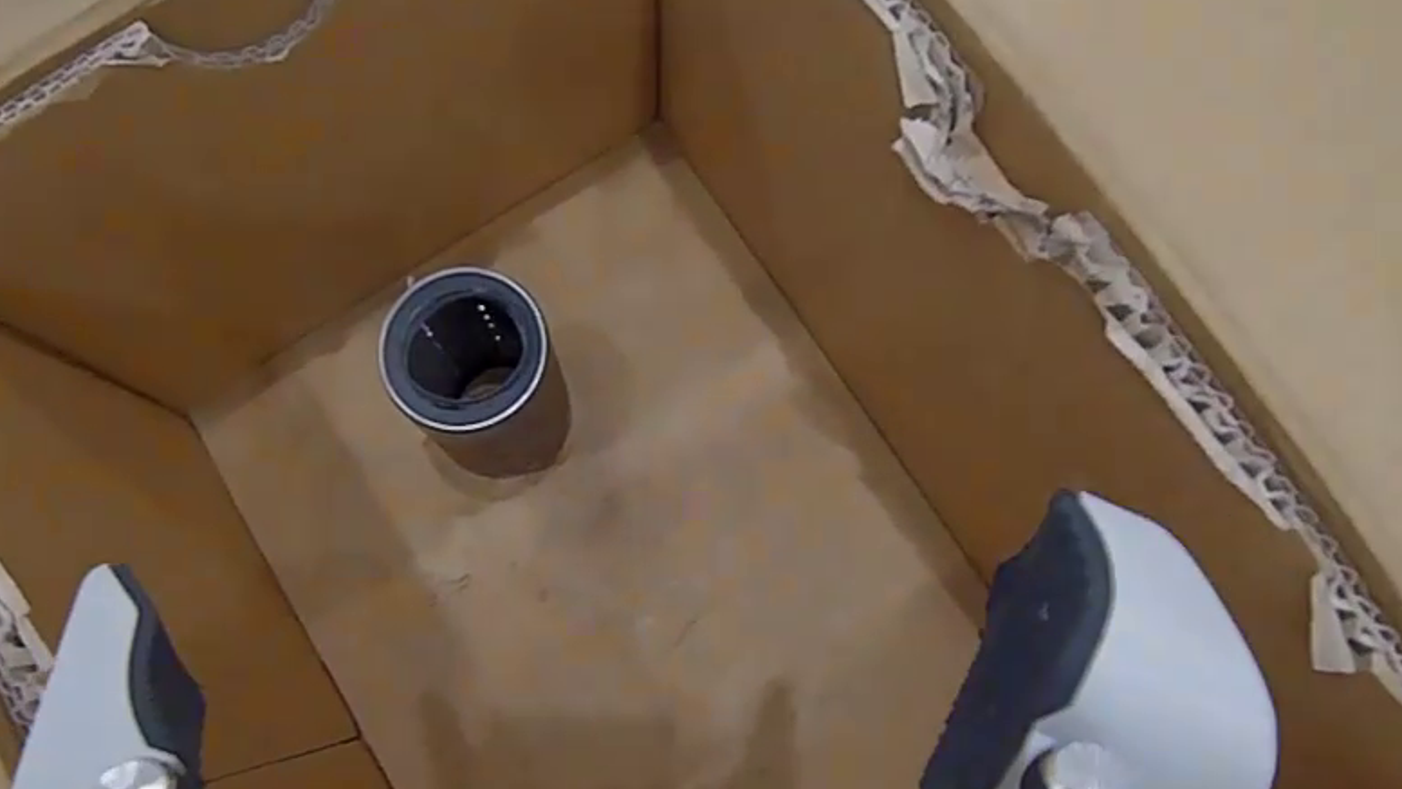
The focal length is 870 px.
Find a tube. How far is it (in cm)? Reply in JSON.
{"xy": [464, 352], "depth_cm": 28.6}
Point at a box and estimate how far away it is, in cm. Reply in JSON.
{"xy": [1123, 47], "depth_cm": 15.7}
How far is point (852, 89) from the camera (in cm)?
20.1
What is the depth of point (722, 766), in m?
0.297
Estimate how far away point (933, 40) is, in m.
0.173
